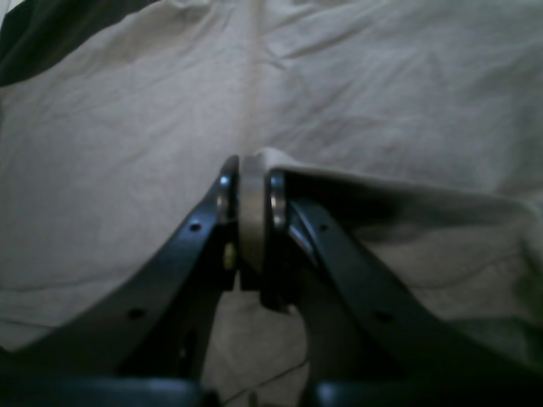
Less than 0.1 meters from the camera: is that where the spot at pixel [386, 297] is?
yes
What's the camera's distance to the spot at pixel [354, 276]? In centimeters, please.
approximately 6.7 centimeters
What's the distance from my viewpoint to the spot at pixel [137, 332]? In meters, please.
approximately 0.052 meters
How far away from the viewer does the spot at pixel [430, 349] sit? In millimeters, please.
approximately 51 millimeters
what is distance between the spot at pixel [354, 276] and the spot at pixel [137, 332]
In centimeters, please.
approximately 4.4 centimeters
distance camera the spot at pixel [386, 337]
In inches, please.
approximately 2.1 inches
